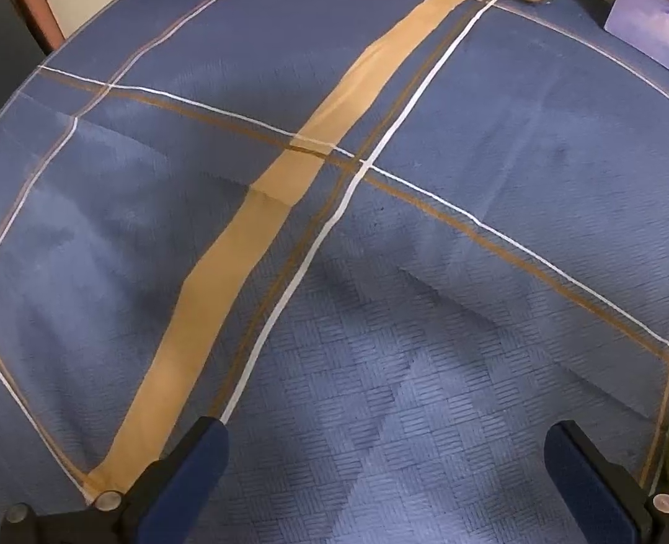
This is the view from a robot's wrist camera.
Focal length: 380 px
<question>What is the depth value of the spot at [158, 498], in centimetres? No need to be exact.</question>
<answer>About 7 centimetres from the camera.</answer>
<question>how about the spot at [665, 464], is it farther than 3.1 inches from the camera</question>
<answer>Yes.</answer>
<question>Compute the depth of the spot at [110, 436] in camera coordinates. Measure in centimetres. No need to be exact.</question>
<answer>15 centimetres.</answer>
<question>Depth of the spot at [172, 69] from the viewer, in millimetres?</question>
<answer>237 millimetres.</answer>
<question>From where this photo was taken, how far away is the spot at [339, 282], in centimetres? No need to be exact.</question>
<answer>Somewhere near 16 centimetres.</answer>
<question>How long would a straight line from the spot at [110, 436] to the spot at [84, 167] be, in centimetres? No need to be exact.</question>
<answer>Close to 17 centimetres.</answer>
